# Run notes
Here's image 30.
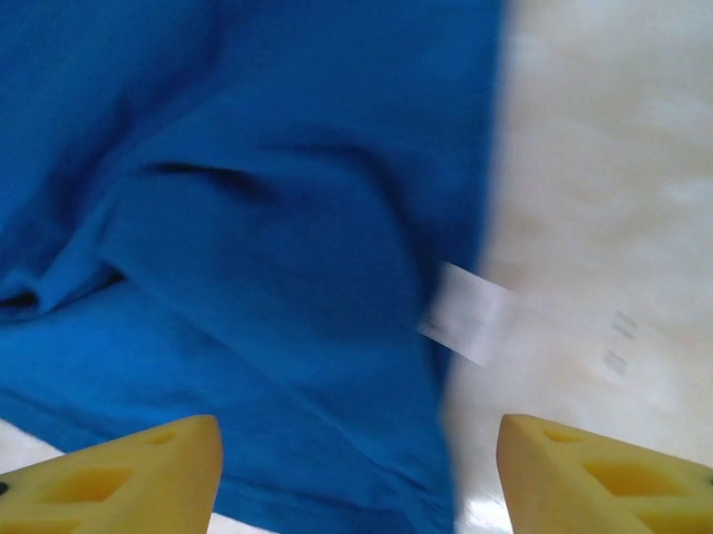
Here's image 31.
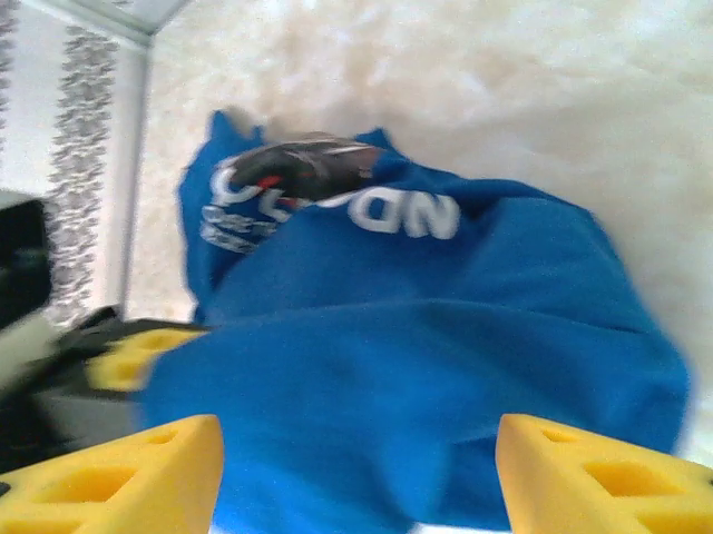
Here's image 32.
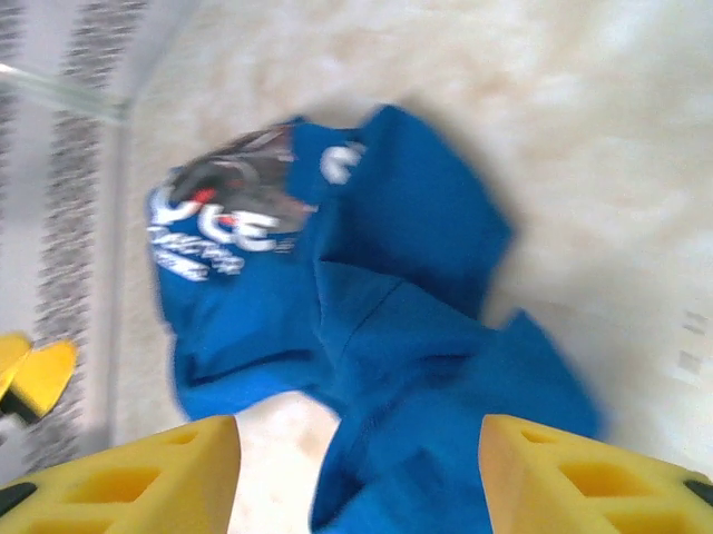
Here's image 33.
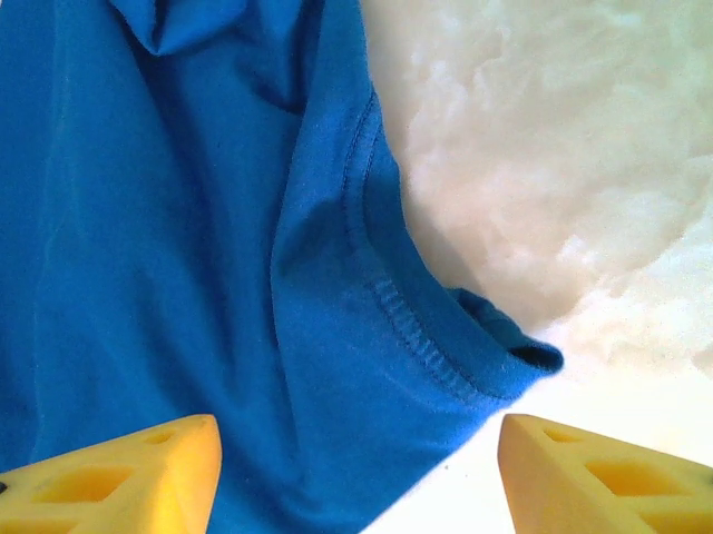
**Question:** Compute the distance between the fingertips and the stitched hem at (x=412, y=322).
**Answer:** 62 millimeters.

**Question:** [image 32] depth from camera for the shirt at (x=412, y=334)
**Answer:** 193 millimeters.

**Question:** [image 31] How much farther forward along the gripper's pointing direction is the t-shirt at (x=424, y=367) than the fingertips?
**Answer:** 40 millimeters.

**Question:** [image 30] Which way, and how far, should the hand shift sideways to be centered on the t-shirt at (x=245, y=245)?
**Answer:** Left: 49 millimeters.

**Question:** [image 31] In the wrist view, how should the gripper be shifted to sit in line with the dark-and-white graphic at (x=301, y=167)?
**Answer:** Left: 37 millimeters, then up: 8 millimeters.

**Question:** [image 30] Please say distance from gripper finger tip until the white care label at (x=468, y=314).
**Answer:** 96 millimeters.

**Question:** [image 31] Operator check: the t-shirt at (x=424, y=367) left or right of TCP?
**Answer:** Right.

